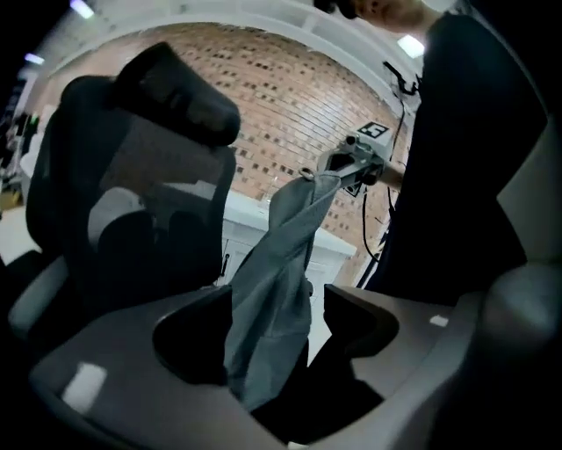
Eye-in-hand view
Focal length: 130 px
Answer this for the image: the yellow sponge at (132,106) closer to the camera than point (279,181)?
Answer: can't see any yellow sponge
The can at (188,275) from point (316,264), distance? I need it in m.
Answer: no can visible
Give the pixel coordinates of the low white cabinet.
Answer: (254,214)
